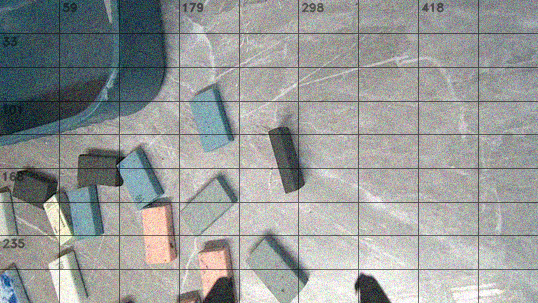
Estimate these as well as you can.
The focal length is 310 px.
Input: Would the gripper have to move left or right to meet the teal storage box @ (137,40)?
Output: left
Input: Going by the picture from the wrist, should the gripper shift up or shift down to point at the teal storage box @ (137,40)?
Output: up
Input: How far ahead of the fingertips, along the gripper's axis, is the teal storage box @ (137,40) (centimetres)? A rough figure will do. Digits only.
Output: 17
